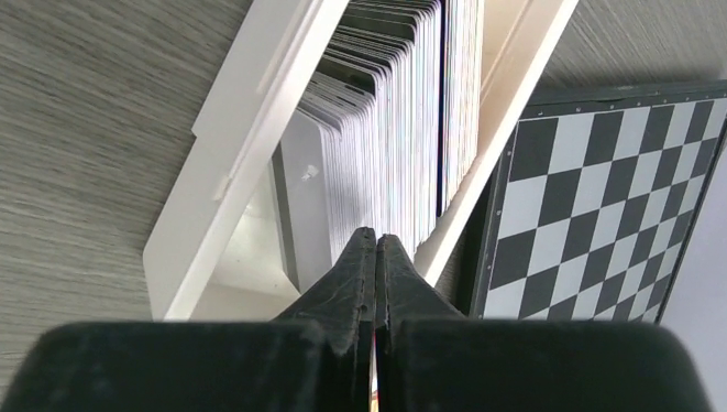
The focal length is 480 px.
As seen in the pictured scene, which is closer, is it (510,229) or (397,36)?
(397,36)

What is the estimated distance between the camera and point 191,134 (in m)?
0.18

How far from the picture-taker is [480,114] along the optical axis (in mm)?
187

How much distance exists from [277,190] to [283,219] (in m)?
0.01

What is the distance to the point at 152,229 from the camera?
186 mm

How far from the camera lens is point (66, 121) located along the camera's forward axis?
15.7cm

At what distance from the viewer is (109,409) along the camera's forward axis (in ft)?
0.10

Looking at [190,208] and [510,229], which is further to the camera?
[510,229]

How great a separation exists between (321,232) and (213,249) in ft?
0.14

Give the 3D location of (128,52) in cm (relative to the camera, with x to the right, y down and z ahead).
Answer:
(-7.8, -5.1, 15.9)

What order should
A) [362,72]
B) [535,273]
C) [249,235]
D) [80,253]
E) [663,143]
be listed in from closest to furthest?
[362,72]
[80,253]
[249,235]
[535,273]
[663,143]

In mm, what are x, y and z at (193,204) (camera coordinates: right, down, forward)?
(-53, -1, 151)

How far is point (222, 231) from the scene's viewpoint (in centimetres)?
13.2

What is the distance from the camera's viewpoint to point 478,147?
18.4cm

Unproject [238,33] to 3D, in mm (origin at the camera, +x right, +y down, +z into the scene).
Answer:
(-45, -63, 172)

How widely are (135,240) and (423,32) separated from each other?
130 millimetres

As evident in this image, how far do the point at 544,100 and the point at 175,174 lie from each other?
0.19m

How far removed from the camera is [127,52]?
15.8cm

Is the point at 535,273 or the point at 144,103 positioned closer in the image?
the point at 144,103

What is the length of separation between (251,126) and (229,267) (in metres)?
0.10

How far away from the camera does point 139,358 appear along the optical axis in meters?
0.03

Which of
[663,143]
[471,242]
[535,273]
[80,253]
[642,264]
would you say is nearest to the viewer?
[80,253]

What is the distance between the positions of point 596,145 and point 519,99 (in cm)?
15.1
